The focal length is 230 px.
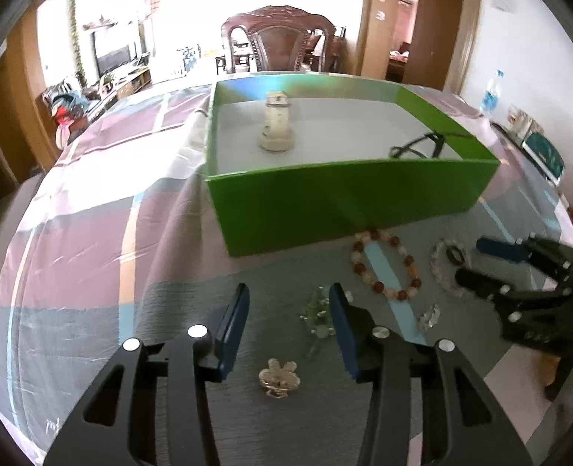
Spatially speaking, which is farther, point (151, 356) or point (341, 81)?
point (341, 81)

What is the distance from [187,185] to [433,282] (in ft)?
0.760

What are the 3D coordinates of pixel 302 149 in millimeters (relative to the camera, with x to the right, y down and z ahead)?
(19, -95, 249)

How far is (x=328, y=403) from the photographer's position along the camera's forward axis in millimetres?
104

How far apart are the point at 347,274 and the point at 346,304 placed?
6.7 centimetres

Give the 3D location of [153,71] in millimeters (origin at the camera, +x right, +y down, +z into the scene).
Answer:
(-2552, -3085, 2997)

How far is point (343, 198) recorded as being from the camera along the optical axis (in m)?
0.139

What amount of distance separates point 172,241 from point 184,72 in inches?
183.54

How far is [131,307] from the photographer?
0.132m

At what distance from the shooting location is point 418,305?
0.143 meters

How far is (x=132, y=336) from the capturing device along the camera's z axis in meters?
0.120

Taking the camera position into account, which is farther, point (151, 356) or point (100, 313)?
point (100, 313)

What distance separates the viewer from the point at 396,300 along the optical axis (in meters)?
0.146

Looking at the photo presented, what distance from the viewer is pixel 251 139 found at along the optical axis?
25.6cm

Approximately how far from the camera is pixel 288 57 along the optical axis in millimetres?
707

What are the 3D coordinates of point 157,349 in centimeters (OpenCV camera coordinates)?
(-5.0, 4.5, 6.9)

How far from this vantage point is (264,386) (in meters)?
0.110

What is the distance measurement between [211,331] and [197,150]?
8.81 inches

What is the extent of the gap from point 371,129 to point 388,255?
214 millimetres

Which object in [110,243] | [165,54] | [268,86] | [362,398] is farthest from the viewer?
[165,54]

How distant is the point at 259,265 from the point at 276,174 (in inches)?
2.86

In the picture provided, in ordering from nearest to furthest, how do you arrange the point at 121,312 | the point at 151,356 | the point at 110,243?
the point at 151,356 < the point at 121,312 < the point at 110,243

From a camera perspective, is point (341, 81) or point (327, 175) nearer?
point (327, 175)
